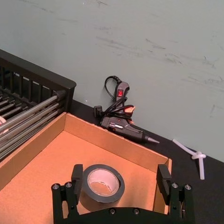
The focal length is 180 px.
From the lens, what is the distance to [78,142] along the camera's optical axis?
33.1 centimetres

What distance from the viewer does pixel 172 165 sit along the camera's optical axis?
0.343 metres

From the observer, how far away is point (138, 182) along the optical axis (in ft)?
0.953

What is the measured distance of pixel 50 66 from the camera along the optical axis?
1.422 feet

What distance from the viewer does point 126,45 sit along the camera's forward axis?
1.150 ft

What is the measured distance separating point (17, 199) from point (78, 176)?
112 millimetres

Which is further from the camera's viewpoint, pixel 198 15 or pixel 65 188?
pixel 198 15

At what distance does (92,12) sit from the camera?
348mm

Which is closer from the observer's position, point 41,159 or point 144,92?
point 41,159

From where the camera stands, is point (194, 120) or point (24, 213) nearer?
point (24, 213)

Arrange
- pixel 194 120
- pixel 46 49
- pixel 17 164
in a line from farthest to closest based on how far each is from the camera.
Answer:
1. pixel 46 49
2. pixel 194 120
3. pixel 17 164

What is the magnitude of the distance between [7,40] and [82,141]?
322mm

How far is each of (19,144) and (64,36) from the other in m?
0.249

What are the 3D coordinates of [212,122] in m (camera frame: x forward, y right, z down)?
(0.359, 0.200, 0.021)

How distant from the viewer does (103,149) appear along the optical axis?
0.333 m

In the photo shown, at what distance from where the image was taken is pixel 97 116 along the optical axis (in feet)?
1.324

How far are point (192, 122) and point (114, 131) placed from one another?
6.36 inches

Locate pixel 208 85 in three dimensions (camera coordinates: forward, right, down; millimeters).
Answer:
(333, 176, -48)

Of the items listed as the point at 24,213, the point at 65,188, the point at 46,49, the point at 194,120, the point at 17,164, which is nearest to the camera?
the point at 65,188

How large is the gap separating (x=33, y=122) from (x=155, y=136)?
260mm

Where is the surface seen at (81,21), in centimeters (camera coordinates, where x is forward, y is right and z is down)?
(36.3, -6.0, -17.8)

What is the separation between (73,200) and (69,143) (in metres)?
0.186

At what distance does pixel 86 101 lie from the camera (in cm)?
44.1
